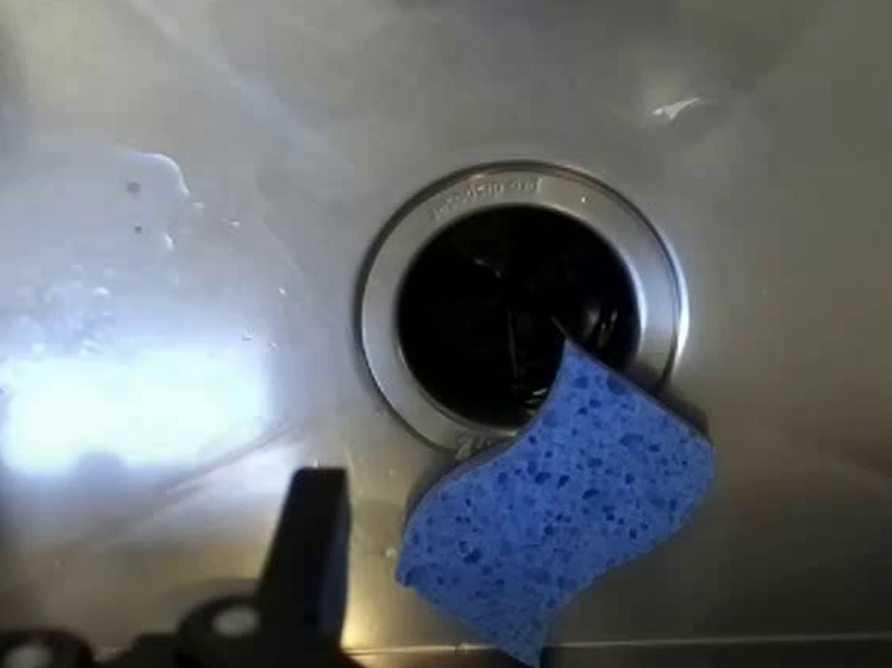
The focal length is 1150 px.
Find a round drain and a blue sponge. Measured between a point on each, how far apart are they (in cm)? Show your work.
Round drain: pixel (516, 267), depth ≈ 44.7 cm
Blue sponge: pixel (551, 510), depth ≈ 42.6 cm
Offset in the image plane ≈ 9.3 cm
Depth offset = 44.7 - 42.6 = 2.1 cm
Total distance = √(offset in the image plane² + depth offset²) = √(9.3² + 2.1²) = 9.5 cm
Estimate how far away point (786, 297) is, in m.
0.410
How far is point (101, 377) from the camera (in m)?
0.429
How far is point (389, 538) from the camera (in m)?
0.456
